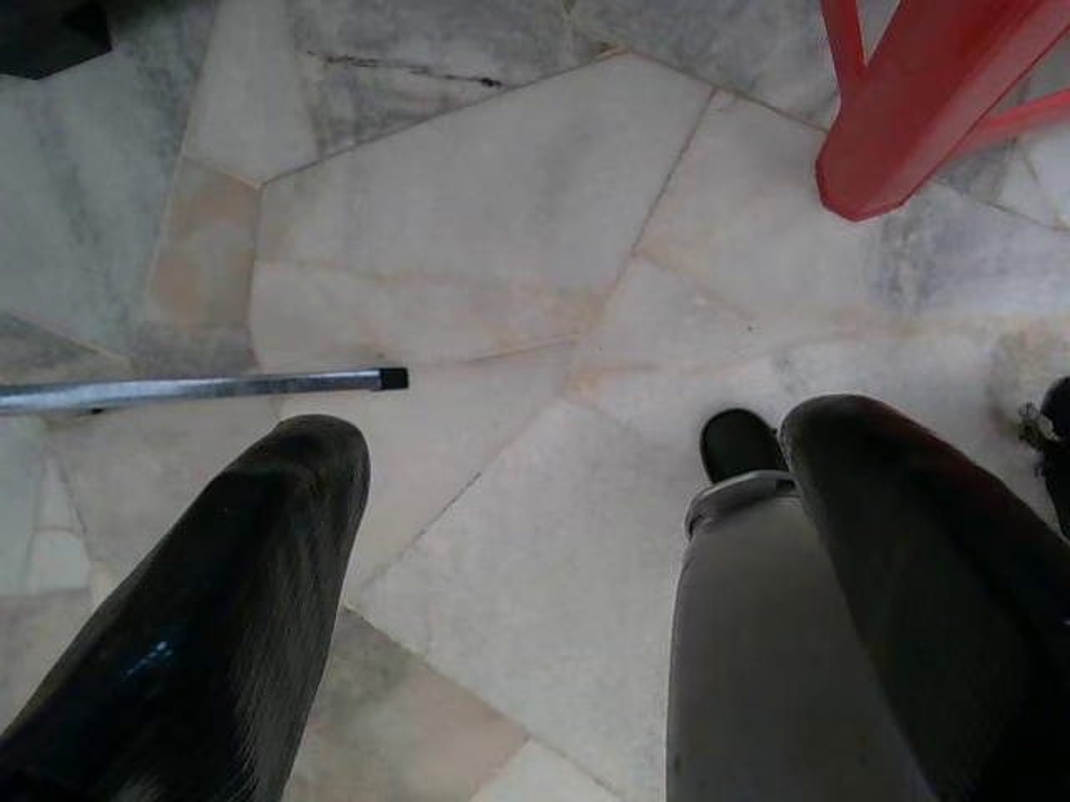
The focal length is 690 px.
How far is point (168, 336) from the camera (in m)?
0.756
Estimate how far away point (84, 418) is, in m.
0.789
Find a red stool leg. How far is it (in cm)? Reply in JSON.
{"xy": [948, 57], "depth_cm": 35.8}
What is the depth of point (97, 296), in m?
0.780
